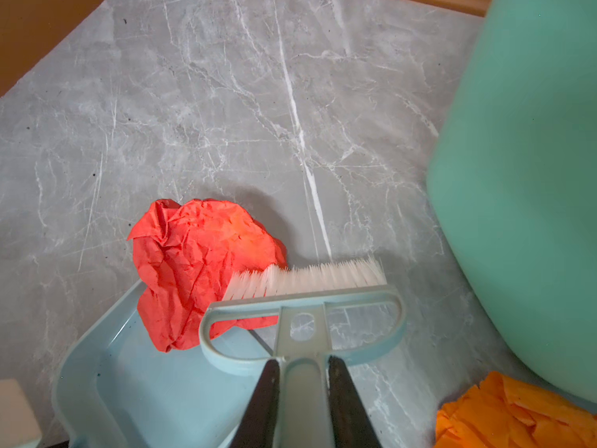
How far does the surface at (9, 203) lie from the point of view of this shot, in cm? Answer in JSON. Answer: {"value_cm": 28.3}
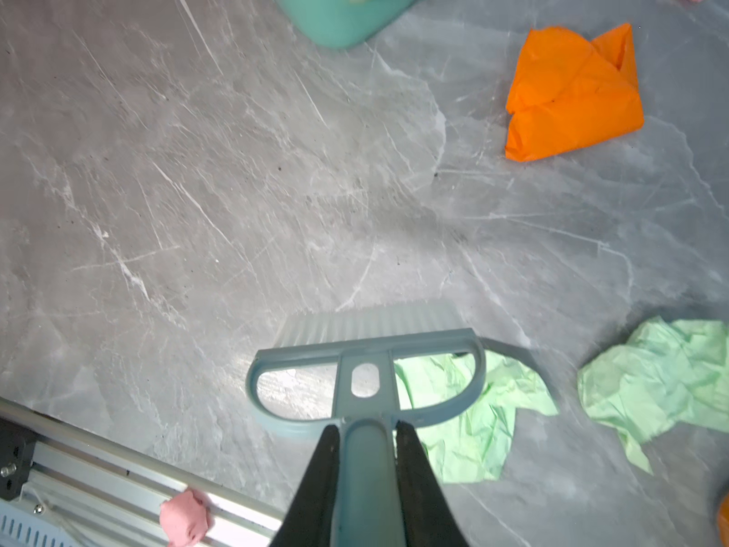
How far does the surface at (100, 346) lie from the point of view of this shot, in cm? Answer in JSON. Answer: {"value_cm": 33.8}
